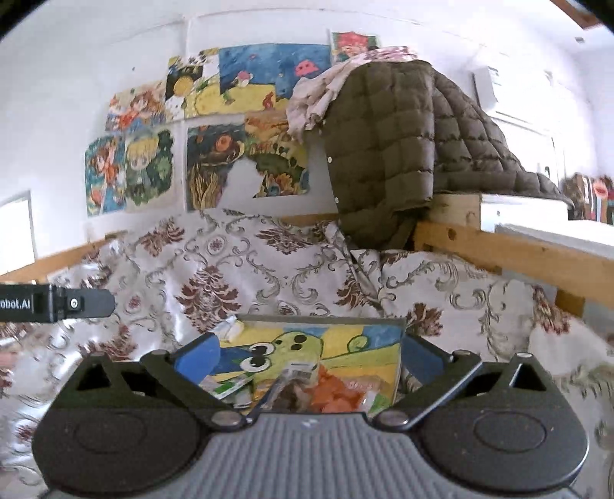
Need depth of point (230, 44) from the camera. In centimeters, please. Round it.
101 centimeters

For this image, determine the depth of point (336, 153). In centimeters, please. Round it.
90 centimeters

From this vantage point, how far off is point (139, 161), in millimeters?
1071 millimeters

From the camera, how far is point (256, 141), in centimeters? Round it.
114 centimeters

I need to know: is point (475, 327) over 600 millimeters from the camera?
no

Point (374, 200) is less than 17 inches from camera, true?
no

